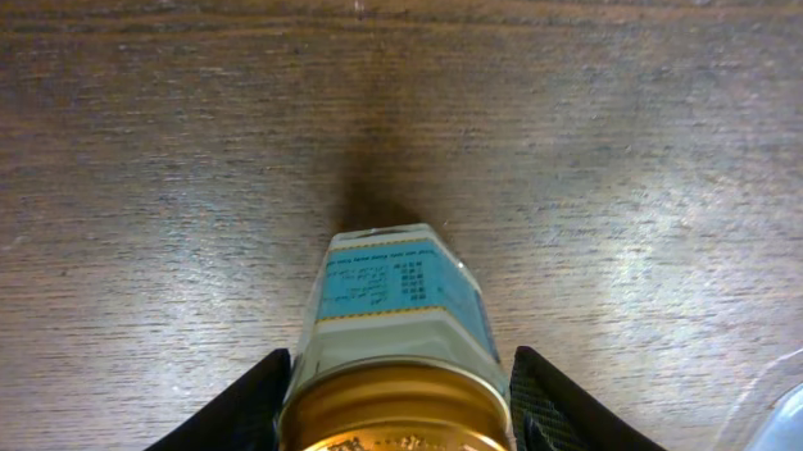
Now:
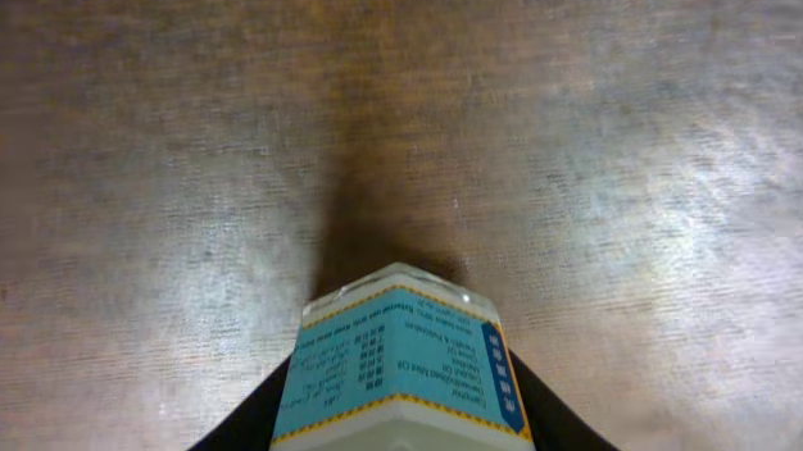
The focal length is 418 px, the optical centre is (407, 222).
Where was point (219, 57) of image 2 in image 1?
[279, 101]
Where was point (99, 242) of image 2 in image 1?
[155, 235]
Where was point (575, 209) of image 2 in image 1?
[537, 236]
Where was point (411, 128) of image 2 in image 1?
[416, 165]
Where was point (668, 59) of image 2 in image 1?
[607, 130]
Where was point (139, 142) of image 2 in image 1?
[204, 158]
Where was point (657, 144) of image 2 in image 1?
[599, 190]
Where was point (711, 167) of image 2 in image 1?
[639, 211]
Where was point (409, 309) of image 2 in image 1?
moved
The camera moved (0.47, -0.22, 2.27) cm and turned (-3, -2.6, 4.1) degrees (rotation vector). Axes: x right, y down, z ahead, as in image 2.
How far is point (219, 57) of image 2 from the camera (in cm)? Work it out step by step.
Same point in image 1: (279, 101)
Lens distortion: small
Without the rotation = (279, 101) rotated by (3, 2.6, -4.1) degrees = (289, 88)
Shift in x = 289 - 219 = 70 px
Pixels from centre = 289 - 407 = -118 px
Depth = (focal length * move right - pixels from centre * move ahead) / shift = (418 * 0.47 - (-118) * 2.27) / 70 = (196.46 - (-267.86)) / 70 = 464.32 / 70 = 6.6 cm
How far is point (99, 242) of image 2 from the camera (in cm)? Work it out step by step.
Same point in image 1: (155, 235)
Lens distortion: small
Without the rotation = (155, 235) rotated by (3, 2.6, -4.1) degrees = (181, 230)
Shift in x = 181 - 99 = 82 px
Pixels from centre = 181 - 407 = -226 px
Depth = (focal length * move right - pixels from centre * move ahead) / shift = (418 * 0.47 - (-226) * 2.27) / 82 = (196.46 - (-513.02)) / 82 = 709.48 / 82 = 8.7 cm
